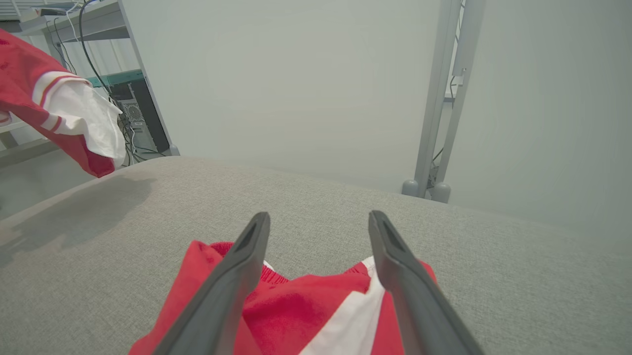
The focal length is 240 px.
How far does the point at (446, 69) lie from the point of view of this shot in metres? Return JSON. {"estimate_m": 0.483}
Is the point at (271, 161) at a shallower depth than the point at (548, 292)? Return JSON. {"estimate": false}
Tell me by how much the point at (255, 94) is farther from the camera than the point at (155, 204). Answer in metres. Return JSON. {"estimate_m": 0.361}
